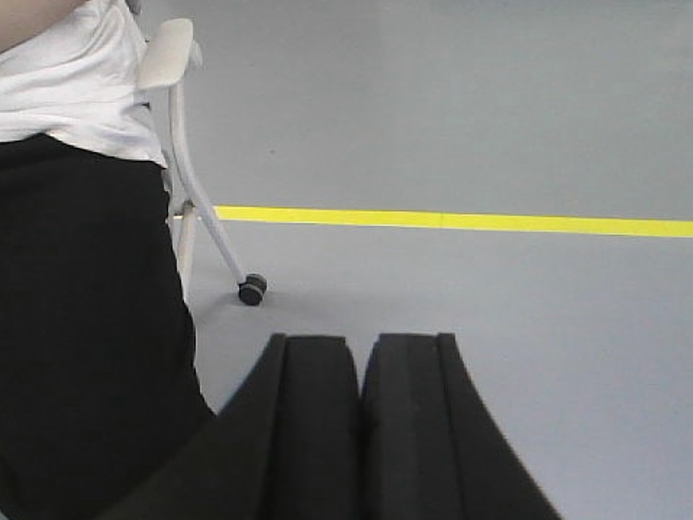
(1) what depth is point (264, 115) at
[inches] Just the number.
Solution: 80.3
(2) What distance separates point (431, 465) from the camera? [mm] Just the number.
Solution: 93
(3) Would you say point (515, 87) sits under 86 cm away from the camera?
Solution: no
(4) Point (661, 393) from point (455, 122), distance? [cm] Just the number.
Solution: 96.7
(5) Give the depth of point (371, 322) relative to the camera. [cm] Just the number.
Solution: 137.5
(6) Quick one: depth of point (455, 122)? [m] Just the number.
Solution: 1.931
